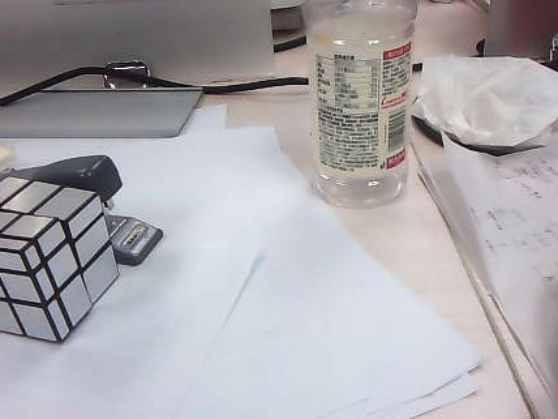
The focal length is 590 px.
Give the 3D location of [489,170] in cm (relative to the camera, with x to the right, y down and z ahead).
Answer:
(14.5, -2.7, 40.4)

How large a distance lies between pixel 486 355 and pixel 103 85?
0.449 metres

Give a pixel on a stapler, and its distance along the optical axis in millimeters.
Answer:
(88, 179), 334 millimeters

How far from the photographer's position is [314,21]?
33.8 cm

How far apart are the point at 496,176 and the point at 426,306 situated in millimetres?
136

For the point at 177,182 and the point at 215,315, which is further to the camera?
the point at 177,182

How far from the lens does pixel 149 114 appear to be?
20.58 inches

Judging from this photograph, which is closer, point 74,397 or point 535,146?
point 74,397

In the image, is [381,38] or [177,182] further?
[177,182]

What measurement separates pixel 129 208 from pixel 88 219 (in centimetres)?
9.9

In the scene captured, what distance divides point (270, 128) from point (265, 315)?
22.1 cm

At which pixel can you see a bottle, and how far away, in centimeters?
(359, 64), 33.4 centimeters

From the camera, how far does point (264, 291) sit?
0.324m

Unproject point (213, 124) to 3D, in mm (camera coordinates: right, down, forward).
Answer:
(-56, -72, 508)

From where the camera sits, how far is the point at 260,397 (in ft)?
0.871

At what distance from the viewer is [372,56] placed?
1.089ft

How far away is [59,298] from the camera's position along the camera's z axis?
0.965 ft

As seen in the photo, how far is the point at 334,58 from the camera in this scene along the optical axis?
1.108 ft

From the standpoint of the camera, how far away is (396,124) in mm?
362
